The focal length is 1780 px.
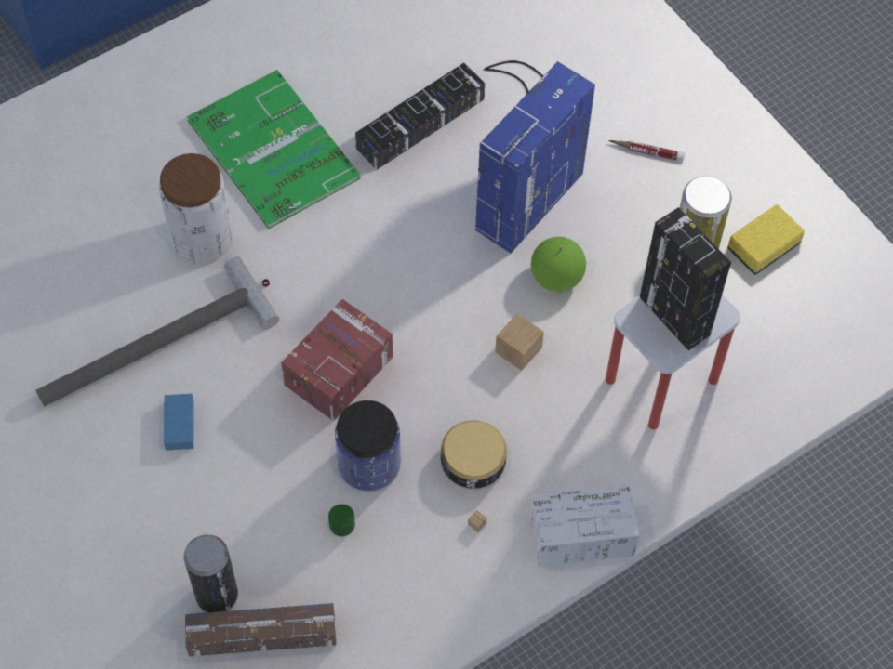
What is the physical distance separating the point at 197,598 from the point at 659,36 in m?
1.101

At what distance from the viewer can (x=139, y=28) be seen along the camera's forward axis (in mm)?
3605

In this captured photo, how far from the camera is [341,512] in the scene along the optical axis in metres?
2.246

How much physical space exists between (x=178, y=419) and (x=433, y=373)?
0.341 m

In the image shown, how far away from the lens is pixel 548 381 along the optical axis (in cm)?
237.3

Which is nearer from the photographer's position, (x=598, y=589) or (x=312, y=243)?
(x=312, y=243)

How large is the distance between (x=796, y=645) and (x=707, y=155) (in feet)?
2.982

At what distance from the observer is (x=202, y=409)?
234.6cm

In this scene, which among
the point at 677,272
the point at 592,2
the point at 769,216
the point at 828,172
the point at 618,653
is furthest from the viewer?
the point at 828,172

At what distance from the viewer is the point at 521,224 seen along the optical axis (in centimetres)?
243.4

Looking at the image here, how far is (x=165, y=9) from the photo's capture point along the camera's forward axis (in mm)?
3629

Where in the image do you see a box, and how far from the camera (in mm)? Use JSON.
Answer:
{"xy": [338, 360], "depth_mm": 2311}

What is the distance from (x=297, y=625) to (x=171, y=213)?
0.579m

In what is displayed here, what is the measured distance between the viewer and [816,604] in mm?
3014

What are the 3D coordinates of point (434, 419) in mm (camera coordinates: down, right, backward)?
(112, -15, -2342)

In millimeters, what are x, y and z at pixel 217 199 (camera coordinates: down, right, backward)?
(-178, -302, -2349)

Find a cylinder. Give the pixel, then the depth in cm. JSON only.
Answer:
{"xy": [341, 519], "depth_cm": 224.1}

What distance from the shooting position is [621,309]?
223.4 centimetres
